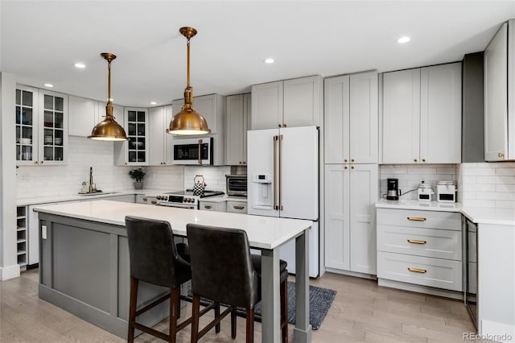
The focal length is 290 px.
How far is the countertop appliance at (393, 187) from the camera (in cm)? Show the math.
Edges: (393, 178), (392, 200)
Physical span ≈ 26.9 cm
Apparent span = sqrt((393 - 392)^2 + (200 - 178)^2) = 22 px
Depth = focal length * physical span / apparent span = 290 * 26.9 / 22 = 354.6 cm
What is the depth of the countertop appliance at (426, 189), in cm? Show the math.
Edges: (424, 181), (424, 201)
Physical span ≈ 24.1 cm
Apparent span = 201 - 181 = 20 px
Depth = focal length * physical span / apparent span = 290 * 24.1 / 20 = 349.4 cm
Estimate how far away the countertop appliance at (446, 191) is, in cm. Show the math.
Edges: (446, 181), (446, 202)
Physical span ≈ 24.0 cm
Apparent span = 202 - 181 = 21 px
Depth = focal length * physical span / apparent span = 290 * 24.0 / 21 = 331.4 cm
